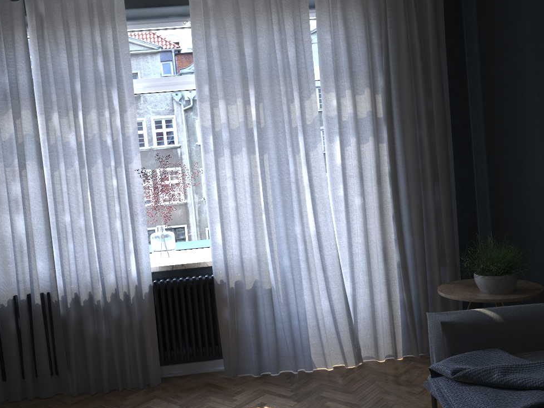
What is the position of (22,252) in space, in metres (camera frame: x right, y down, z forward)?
(-1.75, 0.34, 3.47)

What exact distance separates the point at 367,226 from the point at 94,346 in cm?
212

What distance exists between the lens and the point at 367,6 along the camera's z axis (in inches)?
139

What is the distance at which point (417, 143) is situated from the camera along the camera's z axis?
357cm

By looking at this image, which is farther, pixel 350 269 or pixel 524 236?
pixel 350 269

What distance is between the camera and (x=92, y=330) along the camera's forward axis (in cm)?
348

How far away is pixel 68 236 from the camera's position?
3458 millimetres

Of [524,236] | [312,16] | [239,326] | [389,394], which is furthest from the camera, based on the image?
[312,16]

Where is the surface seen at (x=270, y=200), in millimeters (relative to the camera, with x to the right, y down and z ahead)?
(-8, -23, 3502)

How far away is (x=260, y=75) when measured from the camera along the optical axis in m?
3.52

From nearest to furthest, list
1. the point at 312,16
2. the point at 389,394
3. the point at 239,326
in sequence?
the point at 389,394
the point at 239,326
the point at 312,16

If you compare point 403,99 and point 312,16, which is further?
point 312,16

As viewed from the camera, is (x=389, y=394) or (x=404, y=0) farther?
(x=404, y=0)

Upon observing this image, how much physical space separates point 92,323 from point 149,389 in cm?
62

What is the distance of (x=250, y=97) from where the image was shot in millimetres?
3491

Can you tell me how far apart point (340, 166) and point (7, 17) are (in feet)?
8.18

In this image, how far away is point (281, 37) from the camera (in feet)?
11.5

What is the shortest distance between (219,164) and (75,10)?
55.8 inches

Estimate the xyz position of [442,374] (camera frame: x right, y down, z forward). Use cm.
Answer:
(79, 79, 227)

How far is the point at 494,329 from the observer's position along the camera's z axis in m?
2.45

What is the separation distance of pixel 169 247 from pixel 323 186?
1.22m

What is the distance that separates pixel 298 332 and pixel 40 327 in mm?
1811

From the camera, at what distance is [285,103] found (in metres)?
3.53
